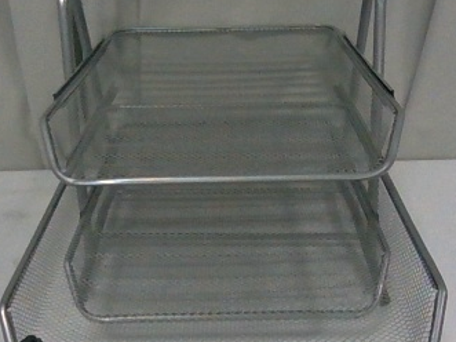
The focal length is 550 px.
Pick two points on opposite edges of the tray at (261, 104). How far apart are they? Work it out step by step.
Real span: about 24.4 cm
Opposite edges: (51, 108), (395, 102)
Span in pixels = sqrt((395 - 51)^2 + (108 - 102)^2) = 344 px
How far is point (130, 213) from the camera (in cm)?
63.7
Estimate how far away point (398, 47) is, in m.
0.655
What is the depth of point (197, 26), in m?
0.637
